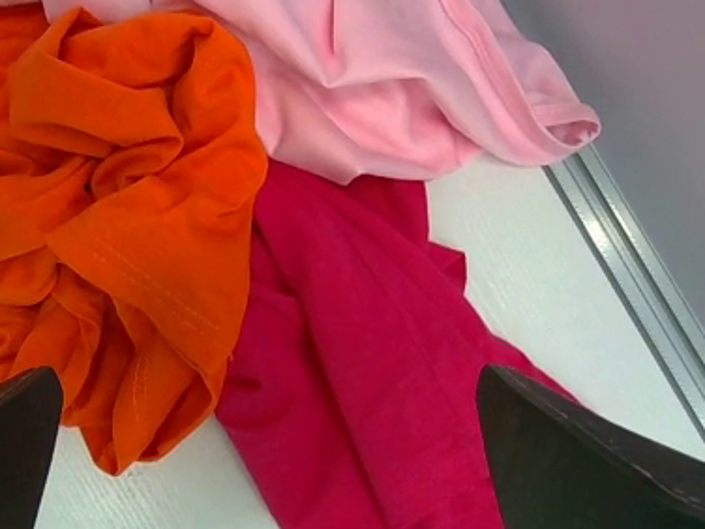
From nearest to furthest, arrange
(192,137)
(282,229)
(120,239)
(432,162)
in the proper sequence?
(120,239) → (192,137) → (282,229) → (432,162)

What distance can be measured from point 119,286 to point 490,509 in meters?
0.23

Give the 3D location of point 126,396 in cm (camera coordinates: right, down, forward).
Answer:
(-10.8, 6.3, 33.9)

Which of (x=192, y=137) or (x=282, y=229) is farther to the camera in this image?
(x=282, y=229)

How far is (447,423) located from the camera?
376mm

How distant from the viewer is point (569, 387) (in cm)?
43.0

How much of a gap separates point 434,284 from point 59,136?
20.3 centimetres

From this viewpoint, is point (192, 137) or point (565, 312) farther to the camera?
point (565, 312)

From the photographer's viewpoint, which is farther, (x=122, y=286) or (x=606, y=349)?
(x=606, y=349)

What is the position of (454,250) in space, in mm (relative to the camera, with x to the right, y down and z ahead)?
(56, -8, 423)

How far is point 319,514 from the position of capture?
1.240 ft

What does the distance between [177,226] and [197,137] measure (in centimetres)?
4.7

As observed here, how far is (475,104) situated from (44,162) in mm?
224

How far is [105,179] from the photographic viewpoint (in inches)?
13.03

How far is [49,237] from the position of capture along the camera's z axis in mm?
308

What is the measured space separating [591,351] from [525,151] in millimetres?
122

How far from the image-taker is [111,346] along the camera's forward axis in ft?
1.17

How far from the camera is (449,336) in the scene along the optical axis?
0.39m

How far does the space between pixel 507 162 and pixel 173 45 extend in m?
0.21

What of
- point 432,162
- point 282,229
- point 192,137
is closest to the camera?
point 192,137

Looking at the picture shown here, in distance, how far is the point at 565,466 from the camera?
0.11m

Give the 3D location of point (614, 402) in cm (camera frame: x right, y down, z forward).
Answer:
(14.9, 8.0, 43.4)

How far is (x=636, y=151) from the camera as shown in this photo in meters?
0.47
